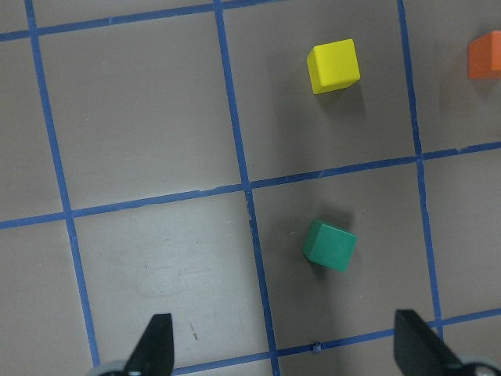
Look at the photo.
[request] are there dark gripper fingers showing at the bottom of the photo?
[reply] yes, two dark gripper fingers show at the bottom.
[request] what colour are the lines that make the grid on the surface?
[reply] dark blue
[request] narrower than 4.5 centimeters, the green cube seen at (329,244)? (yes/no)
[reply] no
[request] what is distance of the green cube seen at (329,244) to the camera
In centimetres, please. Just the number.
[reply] 44.6
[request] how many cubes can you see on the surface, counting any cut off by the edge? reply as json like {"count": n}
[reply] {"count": 3}
